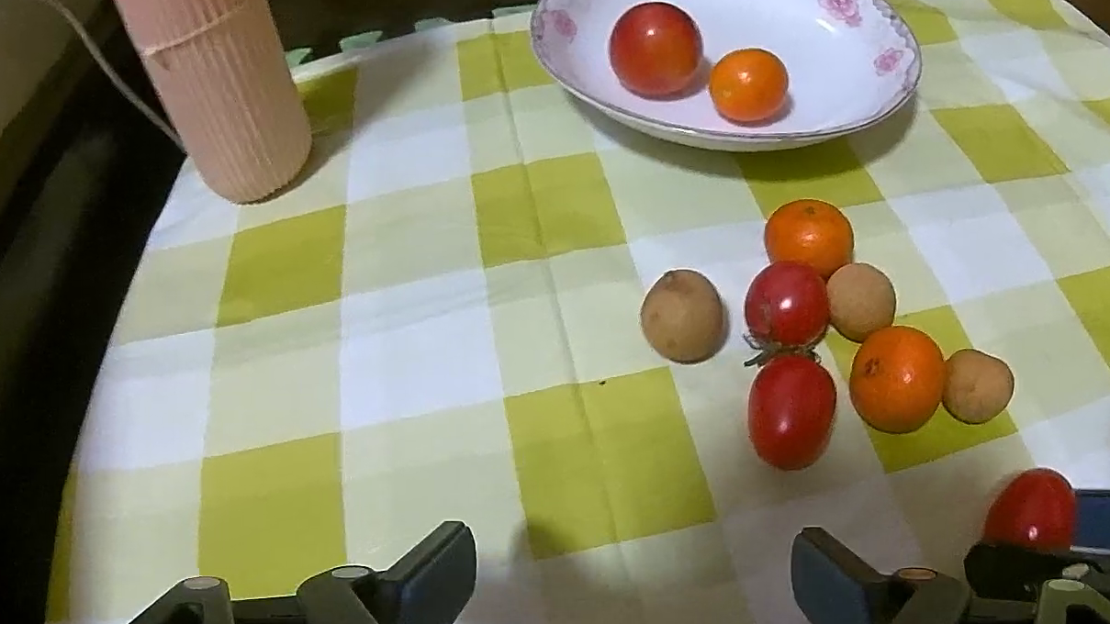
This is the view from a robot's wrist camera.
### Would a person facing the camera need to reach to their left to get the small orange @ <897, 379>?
yes

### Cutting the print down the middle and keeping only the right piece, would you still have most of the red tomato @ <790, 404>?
yes

